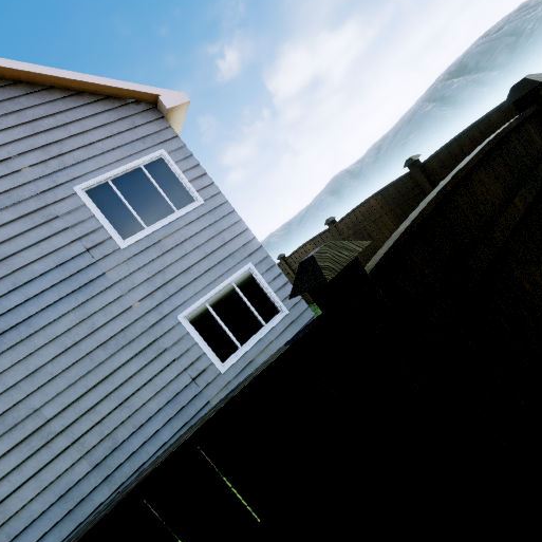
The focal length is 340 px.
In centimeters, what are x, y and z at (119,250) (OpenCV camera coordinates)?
(-279, -35, 633)

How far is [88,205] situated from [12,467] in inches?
171

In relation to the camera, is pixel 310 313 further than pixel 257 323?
Yes

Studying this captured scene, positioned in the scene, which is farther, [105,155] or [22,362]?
[105,155]

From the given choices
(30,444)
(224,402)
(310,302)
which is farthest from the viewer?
(310,302)

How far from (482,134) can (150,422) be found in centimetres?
779

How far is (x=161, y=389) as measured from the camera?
590cm

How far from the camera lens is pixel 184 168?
7.42 meters

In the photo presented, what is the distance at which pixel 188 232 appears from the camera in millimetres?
7017

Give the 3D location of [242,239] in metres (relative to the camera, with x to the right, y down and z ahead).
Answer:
(-0.62, -0.68, 7.52)

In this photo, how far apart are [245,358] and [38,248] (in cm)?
413

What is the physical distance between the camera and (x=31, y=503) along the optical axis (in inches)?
186

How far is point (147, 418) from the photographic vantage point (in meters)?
5.66

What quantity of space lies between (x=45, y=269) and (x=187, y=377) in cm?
301

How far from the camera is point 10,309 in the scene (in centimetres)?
534

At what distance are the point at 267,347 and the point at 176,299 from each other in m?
2.10

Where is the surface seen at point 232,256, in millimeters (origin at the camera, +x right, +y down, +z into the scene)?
(-809, -297, 7303)

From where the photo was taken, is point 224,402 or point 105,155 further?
point 105,155

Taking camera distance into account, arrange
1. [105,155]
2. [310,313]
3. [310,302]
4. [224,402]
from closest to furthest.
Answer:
[224,402] < [105,155] < [310,313] < [310,302]

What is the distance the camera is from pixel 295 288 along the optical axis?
1.60 m

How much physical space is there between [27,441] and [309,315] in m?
5.47

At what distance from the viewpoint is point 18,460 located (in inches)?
189

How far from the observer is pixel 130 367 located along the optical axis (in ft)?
19.0
